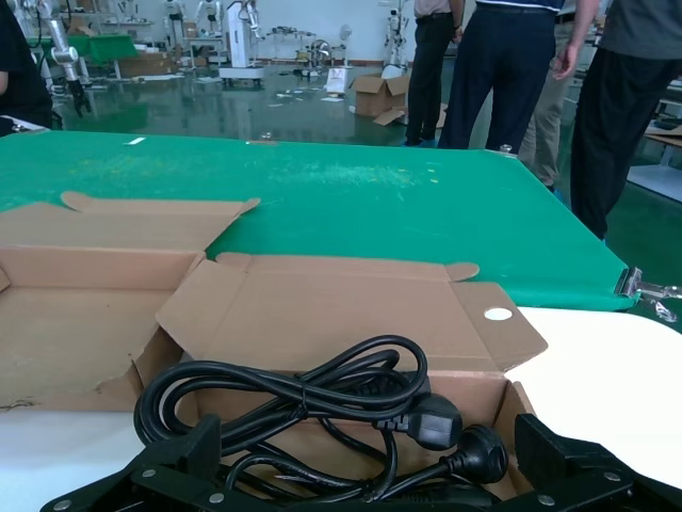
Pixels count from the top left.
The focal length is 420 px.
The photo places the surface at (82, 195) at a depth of 26 in.
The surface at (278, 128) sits 162 in from the camera.
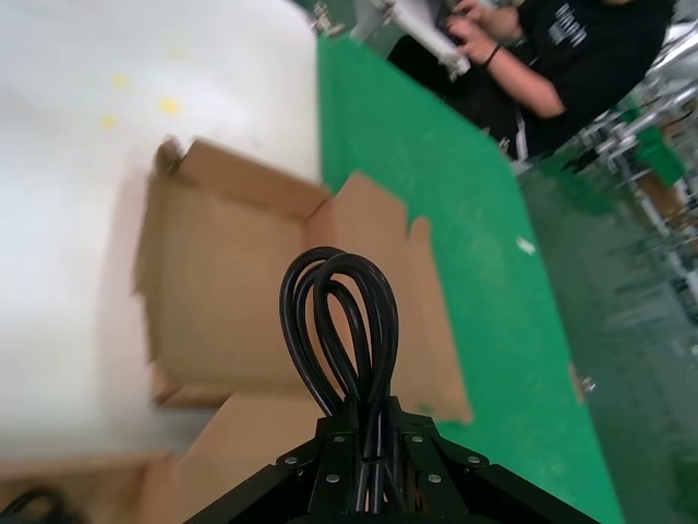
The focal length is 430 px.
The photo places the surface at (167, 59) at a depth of 21 in.
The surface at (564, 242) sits 139 in from the camera.
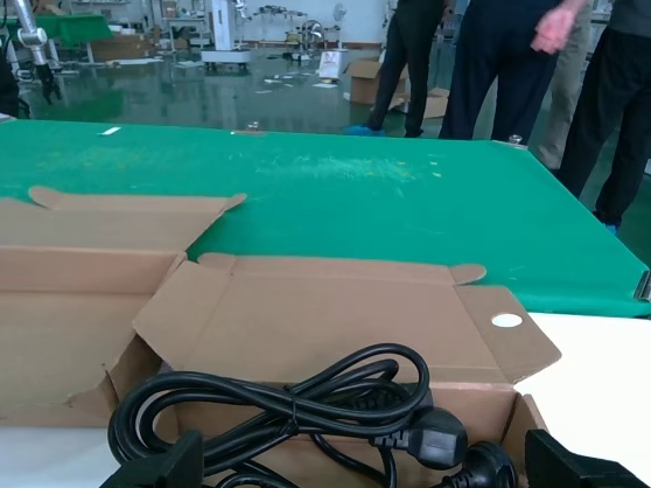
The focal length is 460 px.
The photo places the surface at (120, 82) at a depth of 211 in.
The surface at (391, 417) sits 10 in from the camera.
